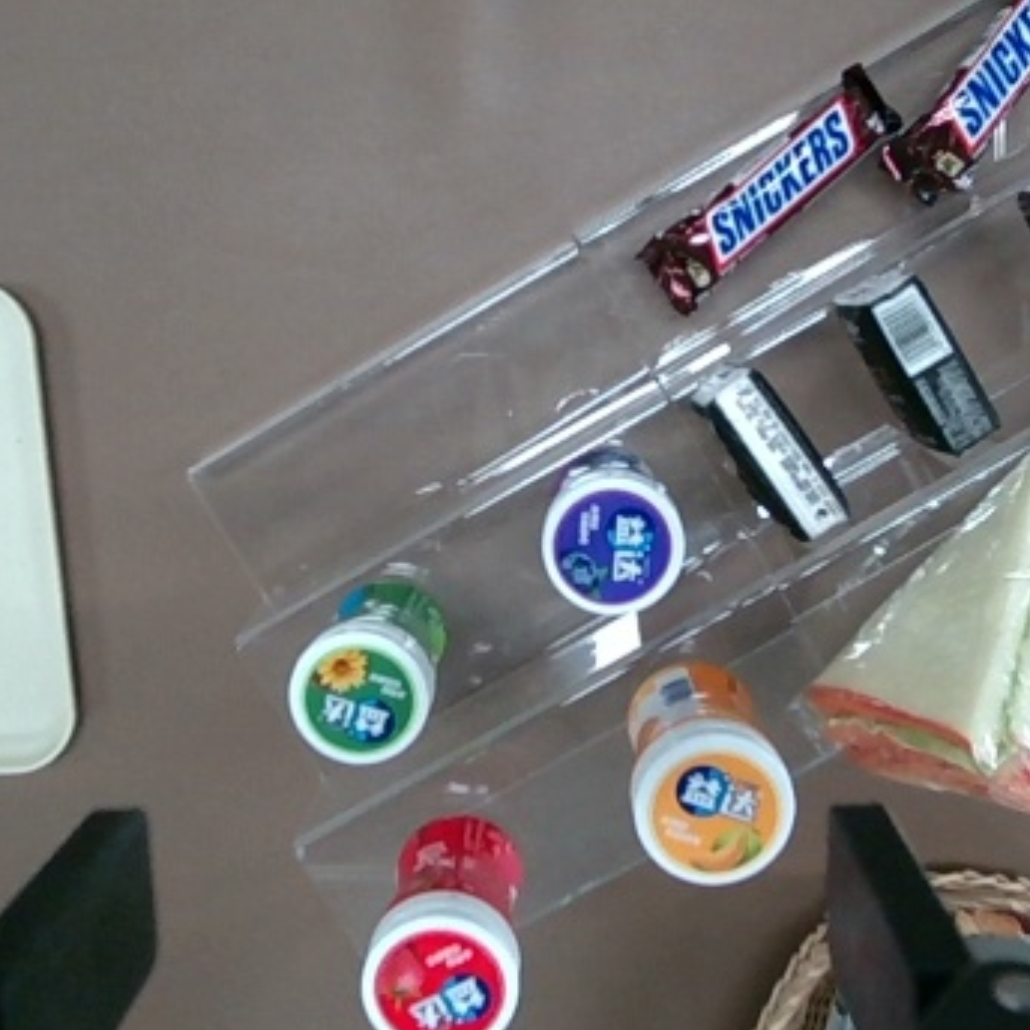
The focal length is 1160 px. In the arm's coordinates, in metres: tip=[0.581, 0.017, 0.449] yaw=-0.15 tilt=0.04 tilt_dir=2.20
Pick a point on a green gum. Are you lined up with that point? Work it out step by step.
Green gum: at (366, 678)
Where the gripper would land: (572, 476)
Offset right in the picture ≈ -0.082 m
Offset up in the picture ≈ -0.076 m
Picture right, in the arm's axes = (cos(yaw), sin(yaw)) = (cos(-0.15), sin(-0.15)) = (0.989, -0.149)
Picture up, in the arm's axes = (-sin(yaw), cos(yaw)) = (0.149, 0.989)
Move = offset right × picture right + offset up × picture up = -0.082 × (0.989, -0.149) + (-0.076) × (0.149, 0.989) = (-0.092, -0.063) m
New position = tip + move = (0.581, 0.017) + (-0.092, -0.063) = (0.489, -0.046) m
Length of the move = √((-0.092)² + (-0.063)²) = 0.112 m
Lined up (within 0.02 m)? 0.112 ≥ 0.02, so no
